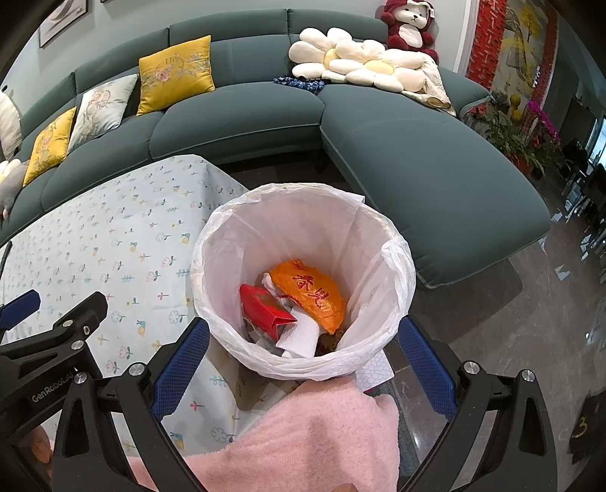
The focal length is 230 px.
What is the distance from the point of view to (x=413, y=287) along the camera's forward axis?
0.770 ft

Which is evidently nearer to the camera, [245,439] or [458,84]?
[245,439]

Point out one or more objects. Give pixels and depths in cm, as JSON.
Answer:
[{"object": "orange wrapper", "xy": [309, 293], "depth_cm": 37.6}, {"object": "trash bin", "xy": [383, 273], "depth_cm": 29.2}, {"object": "red packet", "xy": [264, 310], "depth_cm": 33.2}]

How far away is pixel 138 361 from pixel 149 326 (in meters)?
0.046

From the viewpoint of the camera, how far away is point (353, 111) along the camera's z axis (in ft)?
2.323

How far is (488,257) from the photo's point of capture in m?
0.429

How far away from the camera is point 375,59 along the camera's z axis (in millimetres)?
945

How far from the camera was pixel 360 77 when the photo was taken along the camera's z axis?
2.970 ft

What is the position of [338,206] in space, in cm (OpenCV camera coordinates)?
(4.9, -7.0, 33.5)

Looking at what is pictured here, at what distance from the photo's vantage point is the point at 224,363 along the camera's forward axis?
0.712ft

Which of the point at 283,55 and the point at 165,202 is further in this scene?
the point at 283,55

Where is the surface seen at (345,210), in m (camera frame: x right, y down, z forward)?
(0.060, -0.063, 0.335)

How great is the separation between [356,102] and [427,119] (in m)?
0.282

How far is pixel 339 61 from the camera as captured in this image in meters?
0.949

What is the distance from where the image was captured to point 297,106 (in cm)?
78.0

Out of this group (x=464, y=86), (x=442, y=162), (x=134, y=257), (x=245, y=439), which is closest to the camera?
(x=245, y=439)

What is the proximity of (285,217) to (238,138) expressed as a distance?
1.988 feet

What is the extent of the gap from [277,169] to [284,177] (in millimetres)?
82
